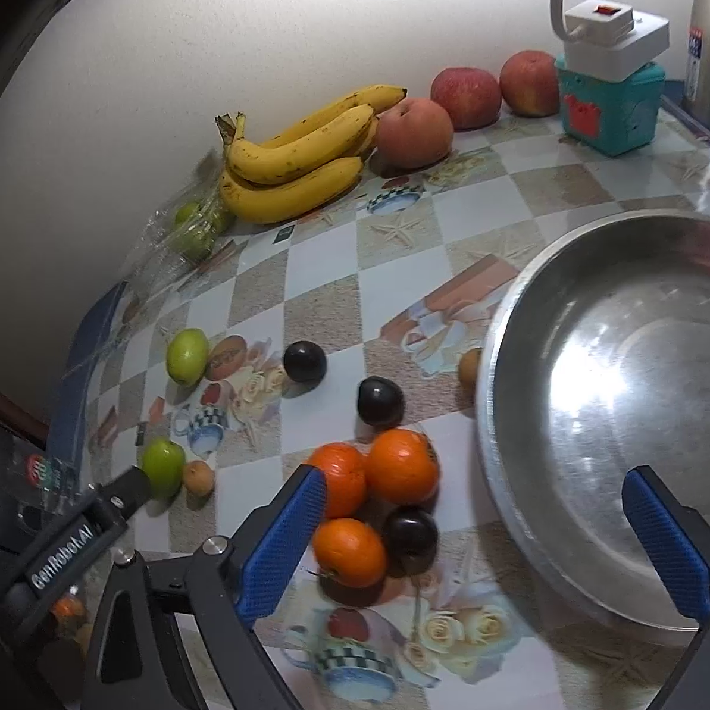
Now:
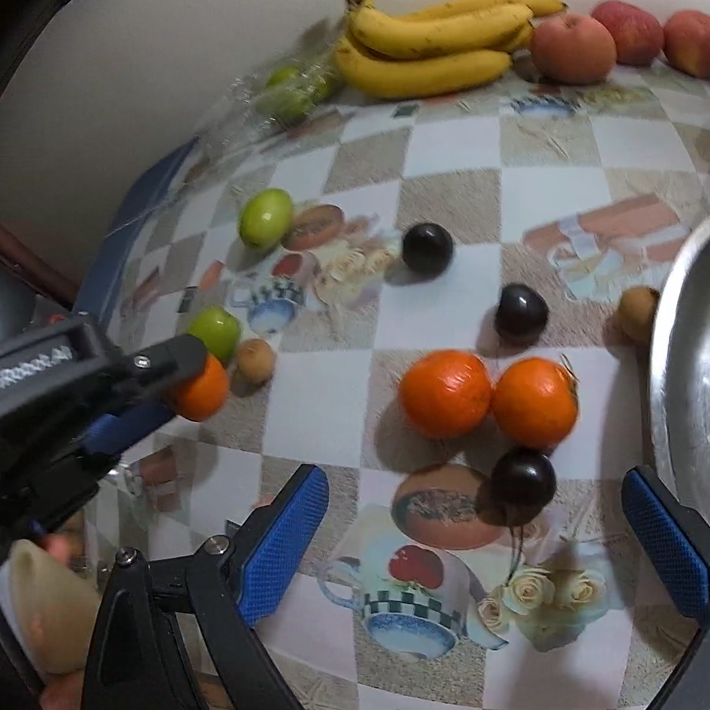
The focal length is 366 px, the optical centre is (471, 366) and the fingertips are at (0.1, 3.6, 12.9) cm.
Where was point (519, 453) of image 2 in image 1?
[398, 514]
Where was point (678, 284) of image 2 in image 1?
[500, 334]
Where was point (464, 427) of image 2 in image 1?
[352, 503]
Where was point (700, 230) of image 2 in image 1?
[522, 275]
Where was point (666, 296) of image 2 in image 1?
[487, 350]
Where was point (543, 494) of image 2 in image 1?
[428, 545]
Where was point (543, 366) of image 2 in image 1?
[399, 435]
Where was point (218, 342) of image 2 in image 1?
[166, 468]
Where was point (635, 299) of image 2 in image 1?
[468, 361]
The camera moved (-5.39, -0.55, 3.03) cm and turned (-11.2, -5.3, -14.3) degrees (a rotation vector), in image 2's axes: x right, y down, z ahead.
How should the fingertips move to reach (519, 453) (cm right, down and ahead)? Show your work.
Same point in image 1: (398, 514)
Lens distortion: too large to triangulate
Depth ≈ 14.2 cm
Right of the camera = (x − centre x) × depth ÷ focal length = (519 − 471) × 14.2 ÷ 366 = 1.9 cm
Down from the camera = (y − centre y) × depth ÷ focal length = (453 − 366) × 14.2 ÷ 366 = 3.4 cm
Offset = (right, down, depth) − fingertips = (1.9, 3.4, 14.2) − (0.1, 3.6, 12.9) = (1.8, -0.2, 1.3) cm
Between the fingers? maybe
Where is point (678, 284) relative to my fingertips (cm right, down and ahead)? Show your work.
Same point in image 1: (500, 334)
Lens distortion: too large to triangulate
Depth ≈ 13.6 cm
Right of the camera ≈ 8.9 cm
Down from the camera ≈ -3.5 cm
Offset = (right, down, depth) − fingertips = (8.9, -3.5, 13.6) − (0.1, 3.6, 12.9) = (8.8, -7.1, 0.7) cm
Between the fingers? no
